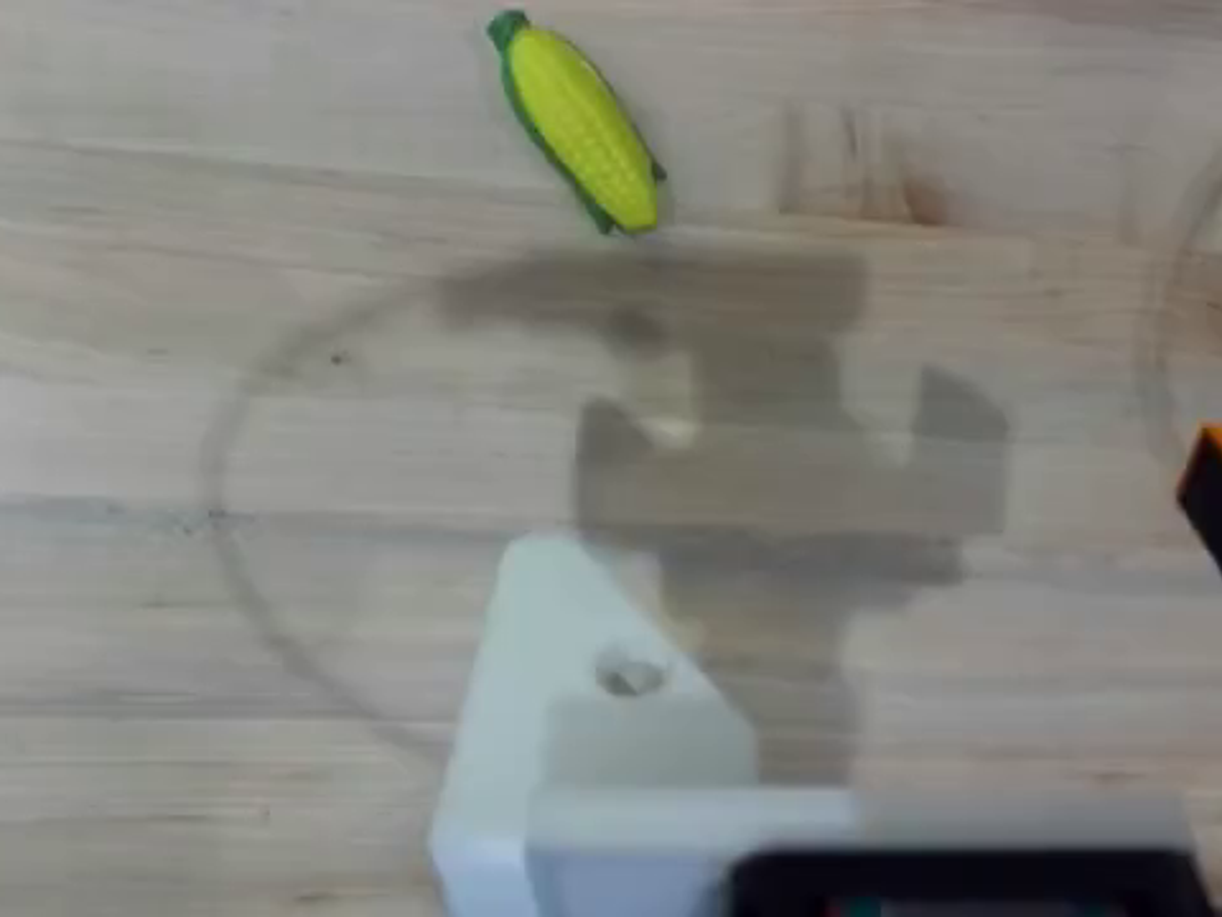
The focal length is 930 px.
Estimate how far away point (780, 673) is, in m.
0.41
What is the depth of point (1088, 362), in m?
0.43
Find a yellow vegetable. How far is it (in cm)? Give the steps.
Location: (576, 120)
Edges: (540, 148), (615, 92)
Span in pixels = √((615 - 540)² + (148 - 92)²) = 94 px
True span ≈ 3.8 cm
Distance = focal length × true span / span in pixels = 930 × 3.8 / 94 = 37.6 cm
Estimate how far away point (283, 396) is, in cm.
38.2
